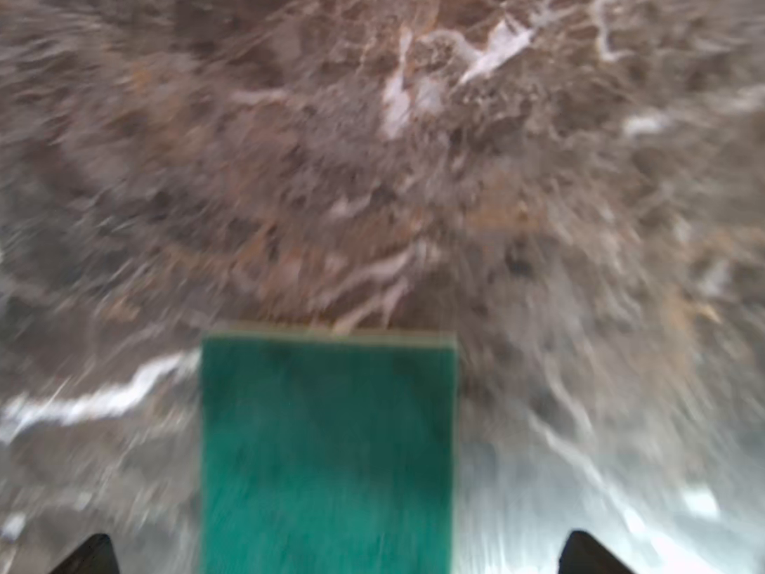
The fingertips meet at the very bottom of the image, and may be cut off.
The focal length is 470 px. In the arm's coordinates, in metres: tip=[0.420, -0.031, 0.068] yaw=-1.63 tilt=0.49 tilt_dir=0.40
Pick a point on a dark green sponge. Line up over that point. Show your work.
Dark green sponge: at (326, 522)
Going straight down, the gripper lands at: (366, 467)
Error right in the picture ~ -0.013 m
Error up in the picture ~ -0.018 m
Picture right, in the arm's axes = (cos(yaw), sin(yaw)) = (cos(-1.63), sin(-1.63)) = (-0.059, -0.998)
Picture up, in the arm's axes = (-sin(yaw), cos(yaw)) = (0.998, -0.059)
Move = error right * picture right + error up * picture up = -0.013 * (-0.059, -0.998) + (-0.018) * (0.998, -0.059) = (-0.017, 0.014) m
New position = tip + move = (0.420, -0.031) + (-0.017, 0.014) = (0.403, -0.017) m
Distance to move = sqrt((-0.017)**2 + 0.014**2) = 0.022 m
Already lined up (within 0.02 m)? 0.022 >= 0.02, so no
